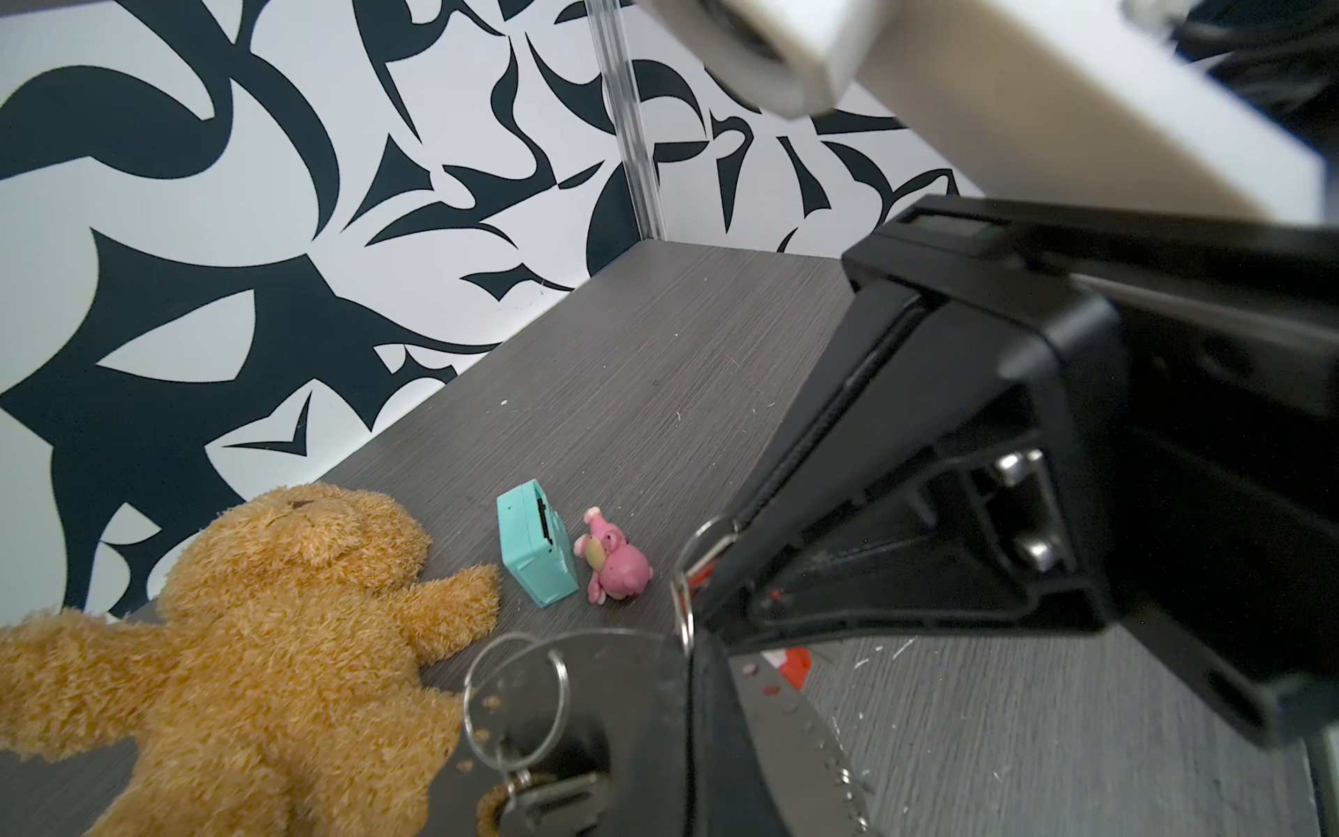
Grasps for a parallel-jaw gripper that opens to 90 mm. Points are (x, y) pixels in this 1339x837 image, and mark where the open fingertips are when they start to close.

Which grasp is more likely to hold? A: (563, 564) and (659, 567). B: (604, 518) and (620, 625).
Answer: B

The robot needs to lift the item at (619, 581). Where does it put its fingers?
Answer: [[600, 619], [618, 520]]

